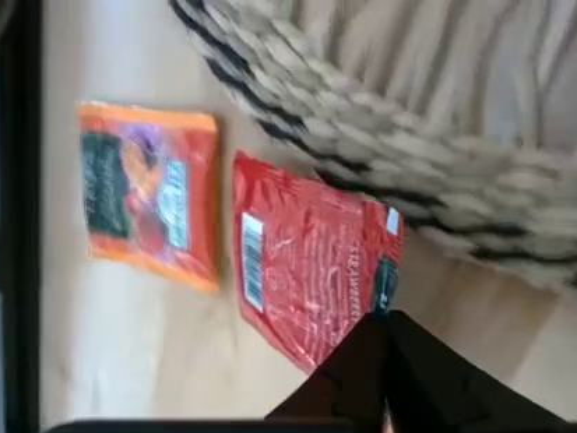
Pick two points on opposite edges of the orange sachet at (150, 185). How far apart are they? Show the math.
Actual size ≈ 6.3 cm
Edges: (150, 109), (150, 270)
Size in the image = 270 − 109 = 161 px
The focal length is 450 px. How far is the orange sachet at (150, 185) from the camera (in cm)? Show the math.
Distance from the camera = focal length × actual size ÷ size in the image = 450 × 6.3 ÷ 161 = 17.6 cm
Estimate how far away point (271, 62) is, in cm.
13.2
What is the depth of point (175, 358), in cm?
19.2
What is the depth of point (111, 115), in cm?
17.7
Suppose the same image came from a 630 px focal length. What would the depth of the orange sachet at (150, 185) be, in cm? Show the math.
Distance from the camera = focal length × actual size ÷ size in the image = 630 × 6.3 ÷ 161 = 24.7 cm
